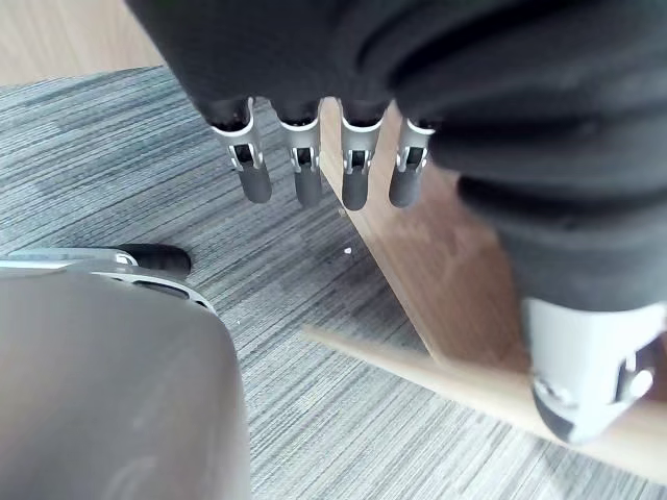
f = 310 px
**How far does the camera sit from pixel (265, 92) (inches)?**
The distance between the lens and pixel (265, 92) is 2.7 in.

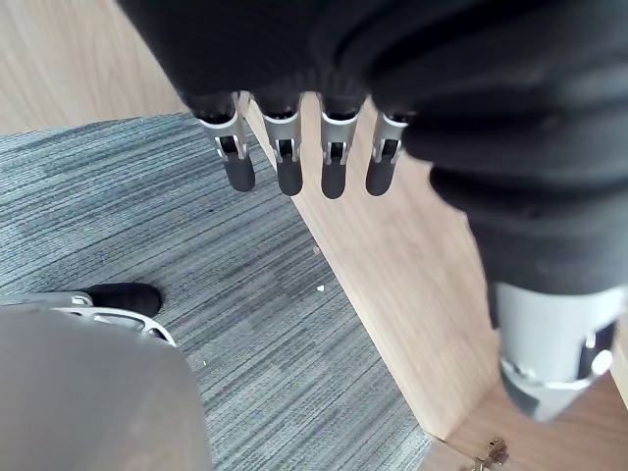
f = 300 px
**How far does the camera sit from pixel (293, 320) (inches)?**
The distance between the lens and pixel (293, 320) is 23.7 in.

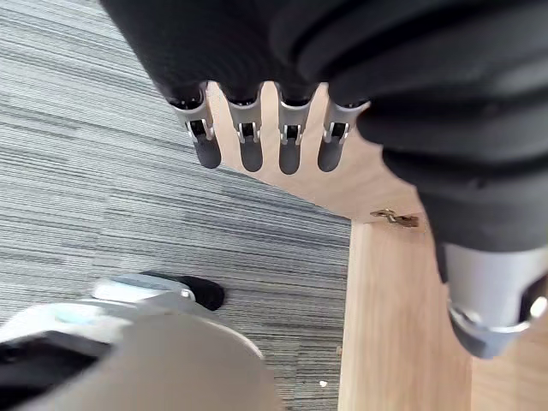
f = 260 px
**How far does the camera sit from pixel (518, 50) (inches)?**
The distance between the lens and pixel (518, 50) is 1.3 in.

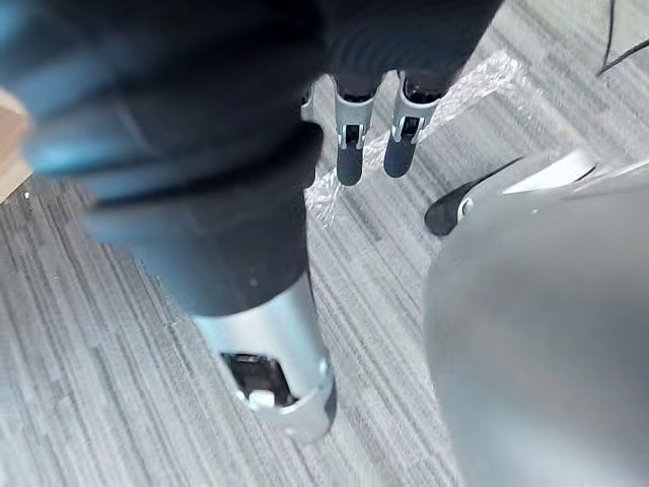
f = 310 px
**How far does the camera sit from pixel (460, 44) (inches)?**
The distance between the lens and pixel (460, 44) is 2.9 in.

